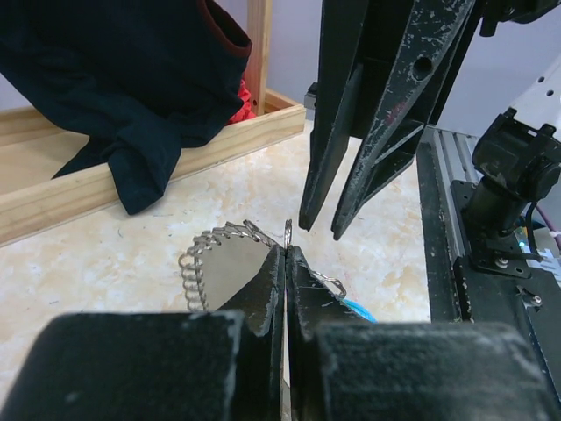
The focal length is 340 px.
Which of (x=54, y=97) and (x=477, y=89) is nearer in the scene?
(x=54, y=97)

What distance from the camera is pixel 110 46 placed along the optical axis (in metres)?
0.41

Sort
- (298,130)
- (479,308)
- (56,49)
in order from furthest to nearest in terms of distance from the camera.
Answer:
(298,130) → (56,49) → (479,308)

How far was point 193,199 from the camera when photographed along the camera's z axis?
1.526 ft

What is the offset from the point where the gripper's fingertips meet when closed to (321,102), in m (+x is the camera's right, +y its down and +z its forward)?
(0.015, -0.068, 0.004)

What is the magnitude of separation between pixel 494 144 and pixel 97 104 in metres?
0.48

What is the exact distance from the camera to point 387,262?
0.41 m

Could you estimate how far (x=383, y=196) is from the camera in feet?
1.69

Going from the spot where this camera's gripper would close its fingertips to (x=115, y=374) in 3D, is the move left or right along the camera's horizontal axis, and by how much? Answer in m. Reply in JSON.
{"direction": "left", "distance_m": 0.016}

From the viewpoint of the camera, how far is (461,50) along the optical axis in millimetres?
165

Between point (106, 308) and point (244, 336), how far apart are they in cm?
33.8

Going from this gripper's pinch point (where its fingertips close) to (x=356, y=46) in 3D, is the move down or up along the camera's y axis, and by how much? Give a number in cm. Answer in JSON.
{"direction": "up", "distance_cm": 8.9}

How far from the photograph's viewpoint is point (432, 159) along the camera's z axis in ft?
2.14

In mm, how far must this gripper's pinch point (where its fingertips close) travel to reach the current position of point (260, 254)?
16

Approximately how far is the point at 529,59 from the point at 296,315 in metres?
0.75

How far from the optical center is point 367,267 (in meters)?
0.40

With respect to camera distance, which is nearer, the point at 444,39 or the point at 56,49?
the point at 444,39

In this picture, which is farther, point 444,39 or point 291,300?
point 444,39

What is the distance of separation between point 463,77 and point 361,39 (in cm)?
62.9

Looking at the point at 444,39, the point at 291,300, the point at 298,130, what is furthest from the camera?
the point at 298,130

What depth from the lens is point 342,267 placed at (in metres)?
0.40

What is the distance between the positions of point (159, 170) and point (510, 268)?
443 millimetres

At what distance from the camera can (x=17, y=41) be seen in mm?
395

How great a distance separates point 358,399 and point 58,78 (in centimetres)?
52.9

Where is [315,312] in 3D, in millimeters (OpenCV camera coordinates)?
(7, 23, 79)

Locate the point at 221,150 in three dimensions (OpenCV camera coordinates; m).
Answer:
(-0.098, -0.093, 0.526)

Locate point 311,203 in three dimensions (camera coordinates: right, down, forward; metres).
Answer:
(0.012, -0.003, 0.155)
